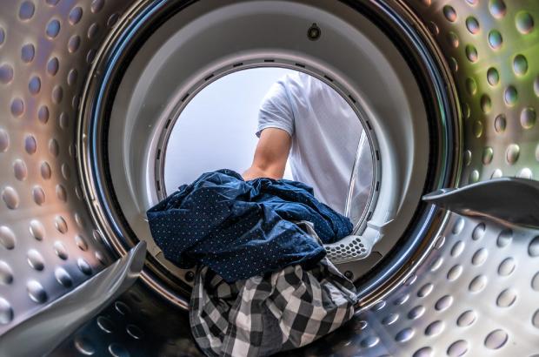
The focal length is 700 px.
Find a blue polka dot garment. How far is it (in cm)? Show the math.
Location: (242, 225)
Edge pixels: (149, 221), (350, 226)
Apparent size = sqrt((350 - 149)**2 + (226 - 221)**2) = 201 px
True size ~ 41.7 cm
Distance = focal length * true size / apparent size = 700 * 41.7 / 201 = 145.2 cm
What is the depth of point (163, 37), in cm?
155.9
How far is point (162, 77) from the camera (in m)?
1.610
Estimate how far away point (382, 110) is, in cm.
164.4
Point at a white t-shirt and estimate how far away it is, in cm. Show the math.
Location: (319, 138)
Edge pixels: (282, 77), (361, 213)
Apparent size = sqrt((361 - 282)**2 + (213 - 77)**2) = 157 px
True size ~ 48.3 cm
Distance = focal length * true size / apparent size = 700 * 48.3 / 157 = 215.4 cm
